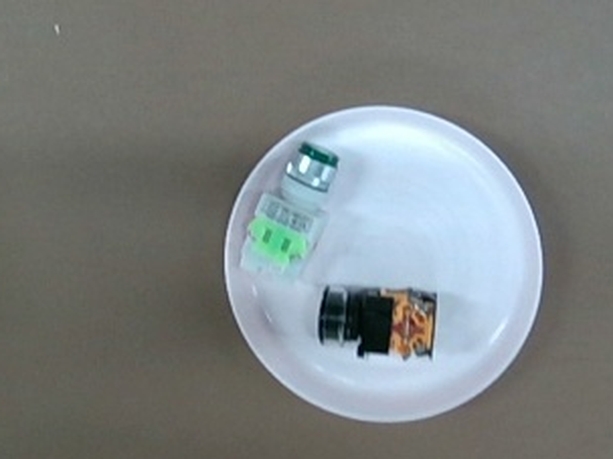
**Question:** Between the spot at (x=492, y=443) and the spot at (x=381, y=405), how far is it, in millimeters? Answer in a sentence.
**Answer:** The distance separating the spot at (x=381, y=405) and the spot at (x=492, y=443) is roughly 71 millimeters.

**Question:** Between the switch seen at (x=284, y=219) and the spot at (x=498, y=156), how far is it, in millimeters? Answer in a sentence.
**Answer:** The distance separating the spot at (x=498, y=156) and the switch seen at (x=284, y=219) is roughly 127 millimeters.

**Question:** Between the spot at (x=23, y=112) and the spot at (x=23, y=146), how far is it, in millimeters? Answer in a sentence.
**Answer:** The distance separating the spot at (x=23, y=146) and the spot at (x=23, y=112) is roughly 21 millimeters.

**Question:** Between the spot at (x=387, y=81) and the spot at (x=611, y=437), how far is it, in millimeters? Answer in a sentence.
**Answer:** The distance separating the spot at (x=611, y=437) and the spot at (x=387, y=81) is roughly 246 millimeters.

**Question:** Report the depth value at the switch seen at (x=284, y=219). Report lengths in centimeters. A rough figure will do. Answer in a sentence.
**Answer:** The distance between the lens and the switch seen at (x=284, y=219) is 44 centimeters.

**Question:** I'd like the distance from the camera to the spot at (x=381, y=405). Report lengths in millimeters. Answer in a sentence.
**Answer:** The range from the camera to the spot at (x=381, y=405) is 465 millimeters.

